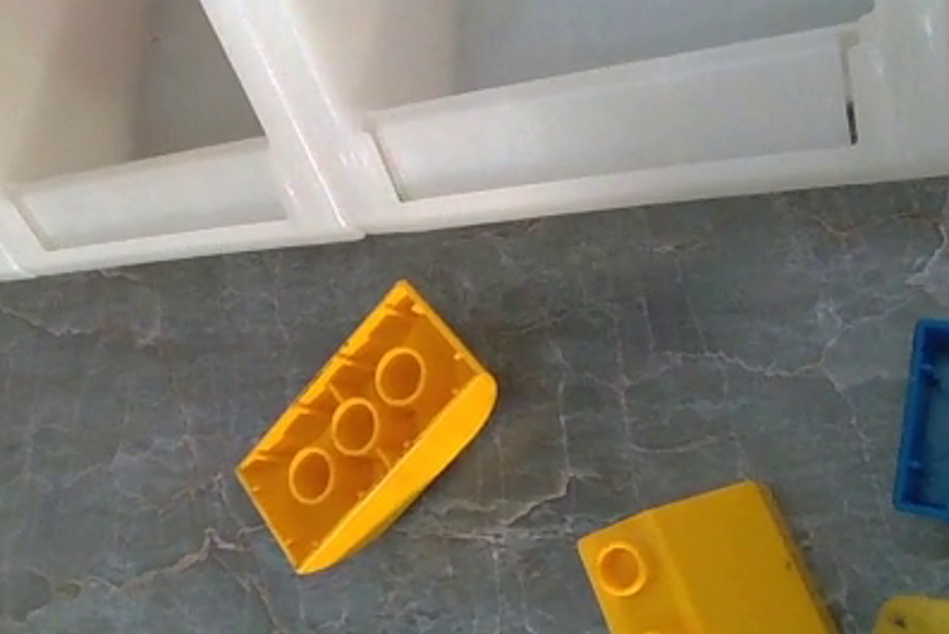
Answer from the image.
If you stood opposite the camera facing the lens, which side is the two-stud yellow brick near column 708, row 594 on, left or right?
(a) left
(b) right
a
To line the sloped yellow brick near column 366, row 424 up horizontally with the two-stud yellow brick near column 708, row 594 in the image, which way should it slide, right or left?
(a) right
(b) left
a
